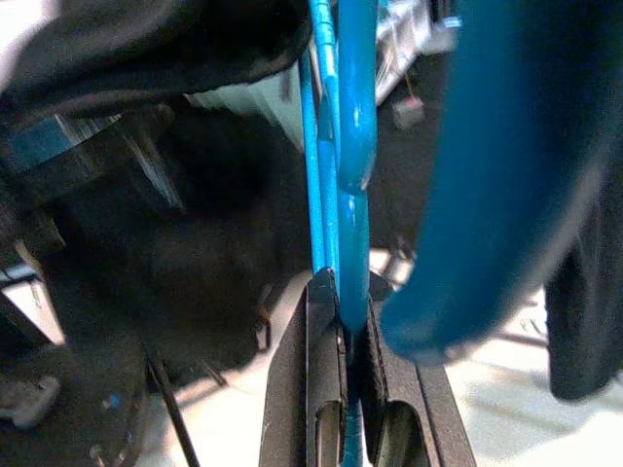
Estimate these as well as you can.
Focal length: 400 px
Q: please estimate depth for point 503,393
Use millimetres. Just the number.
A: 895
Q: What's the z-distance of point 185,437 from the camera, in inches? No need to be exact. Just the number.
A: 35
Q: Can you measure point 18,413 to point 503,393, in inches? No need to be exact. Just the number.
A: 41
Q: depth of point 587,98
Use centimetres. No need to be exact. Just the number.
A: 6
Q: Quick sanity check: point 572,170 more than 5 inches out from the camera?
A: nope
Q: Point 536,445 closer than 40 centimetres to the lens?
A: nope
